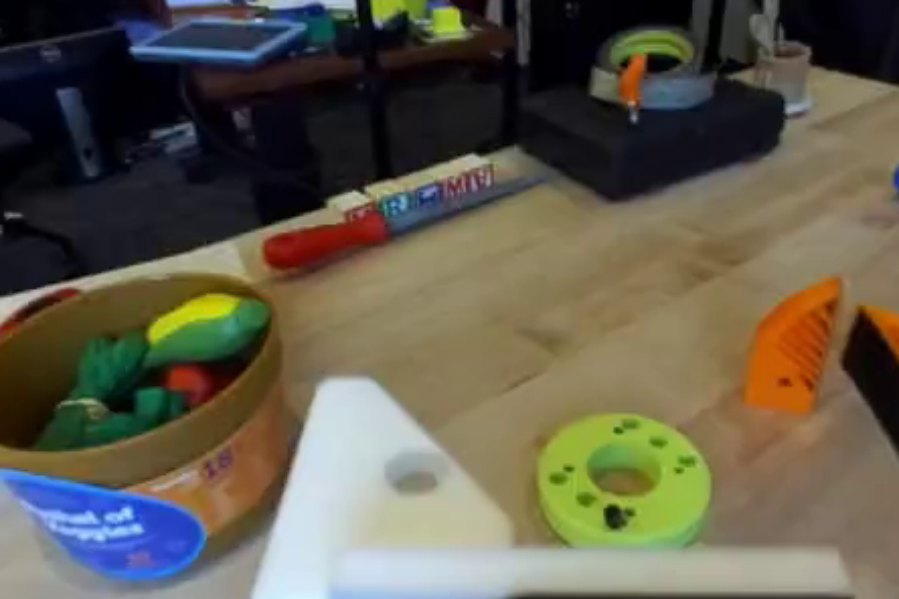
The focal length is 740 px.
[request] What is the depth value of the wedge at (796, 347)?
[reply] Looks like 42.5 centimetres.
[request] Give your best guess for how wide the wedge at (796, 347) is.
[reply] Around 4.2 centimetres, I'd say.
